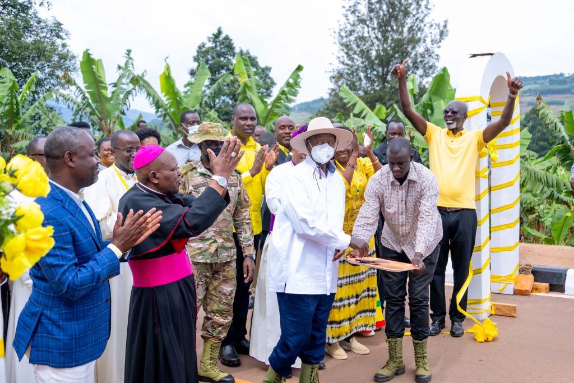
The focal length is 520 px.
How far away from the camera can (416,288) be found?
15.7 ft

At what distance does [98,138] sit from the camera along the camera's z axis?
48.6 feet

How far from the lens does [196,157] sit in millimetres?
6504

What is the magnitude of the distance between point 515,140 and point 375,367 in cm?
417

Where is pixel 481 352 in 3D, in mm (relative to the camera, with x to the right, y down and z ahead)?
(2044, 1694, 5457)

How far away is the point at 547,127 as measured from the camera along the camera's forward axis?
11812 millimetres

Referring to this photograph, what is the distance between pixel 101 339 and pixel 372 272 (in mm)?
3502

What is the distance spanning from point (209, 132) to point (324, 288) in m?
1.65

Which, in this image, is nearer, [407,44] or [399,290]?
[399,290]

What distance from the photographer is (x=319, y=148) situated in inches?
161

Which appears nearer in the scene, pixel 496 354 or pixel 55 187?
pixel 55 187

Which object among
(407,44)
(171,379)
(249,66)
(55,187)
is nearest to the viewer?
(55,187)

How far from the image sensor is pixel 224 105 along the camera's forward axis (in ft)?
85.7

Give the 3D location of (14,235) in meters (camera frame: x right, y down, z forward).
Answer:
(-0.90, 0.14, 1.71)

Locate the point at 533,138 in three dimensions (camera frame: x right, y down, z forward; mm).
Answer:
(14366, -3073, 30328)

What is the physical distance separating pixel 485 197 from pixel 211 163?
183 inches

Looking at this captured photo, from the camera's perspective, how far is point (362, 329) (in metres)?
5.69

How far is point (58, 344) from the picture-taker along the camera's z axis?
8.77 ft

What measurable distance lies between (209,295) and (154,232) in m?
1.72

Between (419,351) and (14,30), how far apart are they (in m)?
18.0

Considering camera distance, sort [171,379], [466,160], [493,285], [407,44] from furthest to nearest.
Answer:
[407,44]
[493,285]
[466,160]
[171,379]

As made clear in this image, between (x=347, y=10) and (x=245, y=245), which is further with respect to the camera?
(x=347, y=10)

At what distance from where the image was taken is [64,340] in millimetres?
2686
